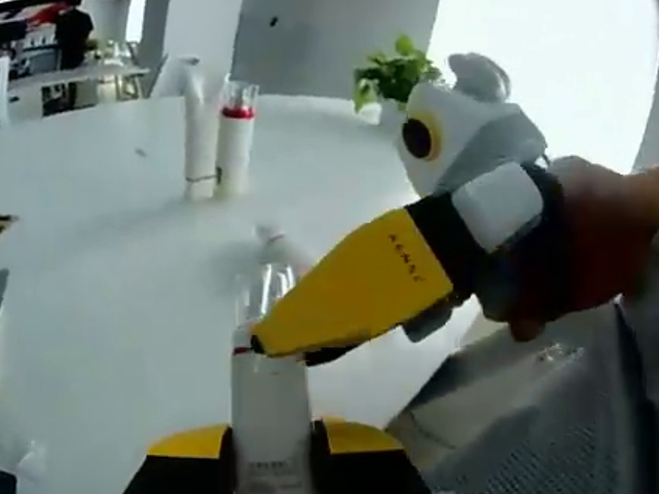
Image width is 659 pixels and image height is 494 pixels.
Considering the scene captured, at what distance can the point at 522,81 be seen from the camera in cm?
187.4

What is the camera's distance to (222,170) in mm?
427

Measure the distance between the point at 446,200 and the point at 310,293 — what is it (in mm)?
50

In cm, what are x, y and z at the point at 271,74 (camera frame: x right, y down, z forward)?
(-50.1, -170.2, 289.2)

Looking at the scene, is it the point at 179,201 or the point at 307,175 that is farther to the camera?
the point at 307,175

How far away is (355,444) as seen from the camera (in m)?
0.083

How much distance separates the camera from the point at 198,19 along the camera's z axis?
2169 millimetres

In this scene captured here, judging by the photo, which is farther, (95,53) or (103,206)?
(95,53)

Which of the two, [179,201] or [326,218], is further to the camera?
[326,218]

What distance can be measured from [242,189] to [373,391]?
333 millimetres

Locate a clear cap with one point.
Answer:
(268, 281)

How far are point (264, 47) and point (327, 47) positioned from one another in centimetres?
69.8

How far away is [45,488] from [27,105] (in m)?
2.357

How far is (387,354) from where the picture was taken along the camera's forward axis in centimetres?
28.5

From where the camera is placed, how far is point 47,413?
144 mm

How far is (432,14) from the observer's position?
2029mm

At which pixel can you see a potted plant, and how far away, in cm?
[396,67], 103.5 cm

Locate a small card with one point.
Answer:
[7, 479]

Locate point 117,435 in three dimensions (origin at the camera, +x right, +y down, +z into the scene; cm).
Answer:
(-13.5, 12.3, 15.7)

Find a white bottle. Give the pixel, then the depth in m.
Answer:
(271, 483), 0.081 m

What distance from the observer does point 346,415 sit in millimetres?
224

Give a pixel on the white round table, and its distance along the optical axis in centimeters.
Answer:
[84, 257], 27.9 centimeters
